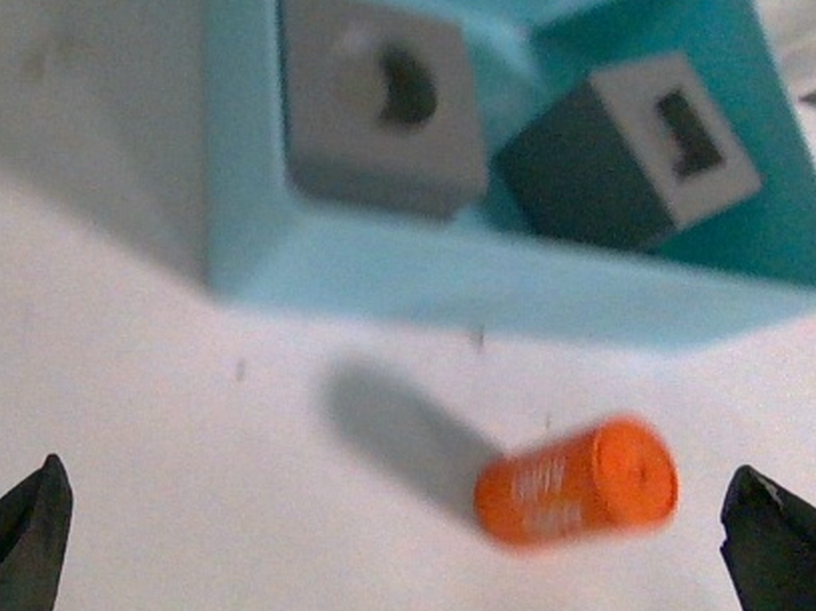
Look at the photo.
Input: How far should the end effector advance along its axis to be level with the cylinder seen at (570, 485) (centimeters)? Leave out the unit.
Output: 16.4
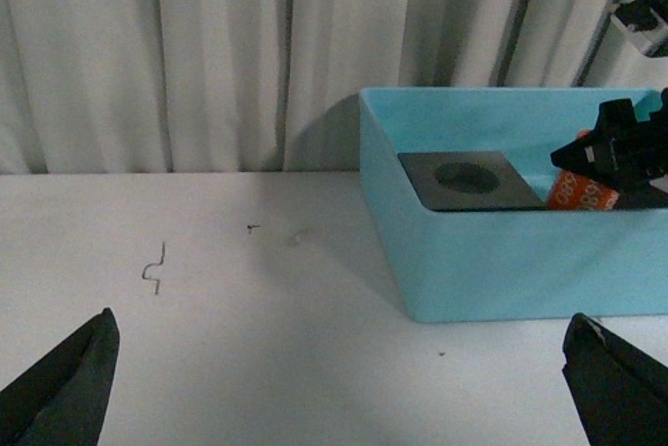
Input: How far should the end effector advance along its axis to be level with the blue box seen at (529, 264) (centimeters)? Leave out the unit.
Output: 23.4
